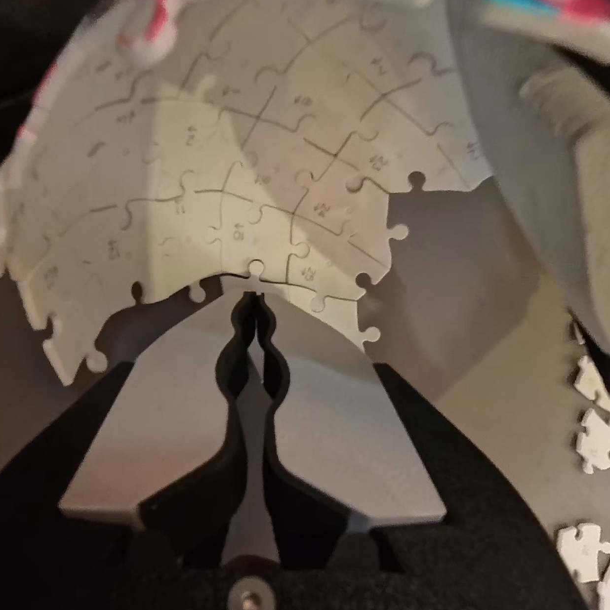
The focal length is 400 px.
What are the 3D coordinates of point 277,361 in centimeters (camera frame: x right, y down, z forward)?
(-0.7, 1.4, 9.5)

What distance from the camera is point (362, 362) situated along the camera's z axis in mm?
97

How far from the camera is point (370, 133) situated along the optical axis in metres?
0.121

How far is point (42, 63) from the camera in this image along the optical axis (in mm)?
117

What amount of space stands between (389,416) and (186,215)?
0.082 metres

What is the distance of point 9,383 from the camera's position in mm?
110

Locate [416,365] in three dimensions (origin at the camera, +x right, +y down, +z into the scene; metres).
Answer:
(0.047, 0.027, 0.179)

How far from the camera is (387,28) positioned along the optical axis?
0.314 feet

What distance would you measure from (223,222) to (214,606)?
0.107 m

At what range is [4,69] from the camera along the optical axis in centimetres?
10.8

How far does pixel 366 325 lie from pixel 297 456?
10.4 cm

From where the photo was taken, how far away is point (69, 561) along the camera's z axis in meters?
0.051

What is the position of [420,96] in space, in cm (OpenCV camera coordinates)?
(2.9, -5.3, 11.1)

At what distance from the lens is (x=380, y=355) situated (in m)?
0.171

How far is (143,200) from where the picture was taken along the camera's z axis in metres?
0.106
